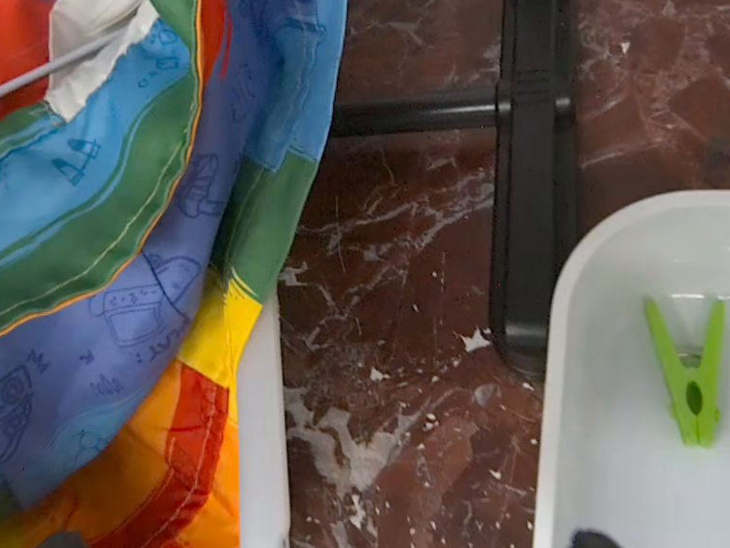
How much farther than the spot at pixel <46, 308> is the spot at pixel <237, 238> from the camera in centimetres?
6.3 cm
Can you tell how far the spot at pixel <35, 447> is from the camera in centimetres?
23.1 cm
So how far away from us is the spot at pixel <555, 476> in this picture in centimetres?
22.7 cm
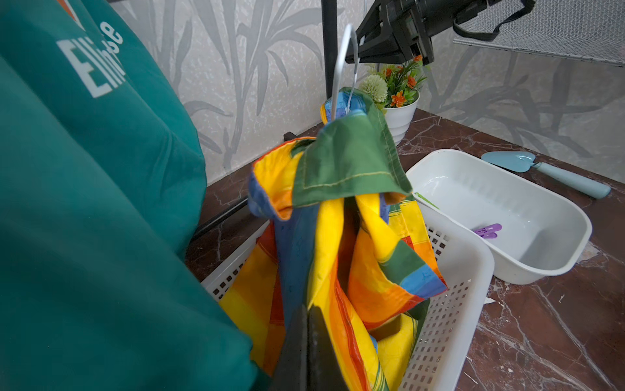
How much farther than the spot at pixel <145, 38> is the spot at pixel <537, 117> from the camera in centimetres?
13.8 cm
Can you tell how far the spot at pixel <387, 348> is from the camera in centimetres?
25.1 cm
So how far away from us is the spot at pixel <92, 68> in this picture in centimetres?
12.2 cm
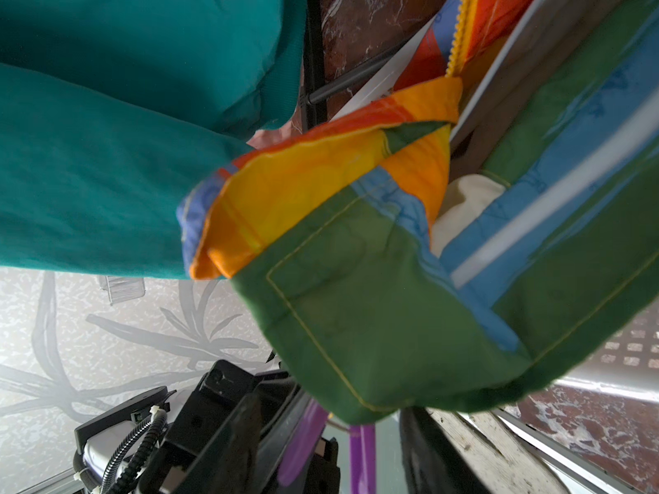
How much farther than the spot at pixel <548, 90> is the spot at pixel <99, 69> from the camera in centimetres?
5.8 cm
Can you tell how far the spot at pixel <521, 192> is from the camera in centimetres?
10.9 cm
So how far away from us is the spot at pixel <125, 237> in this picture in centimetres?
16.8 cm
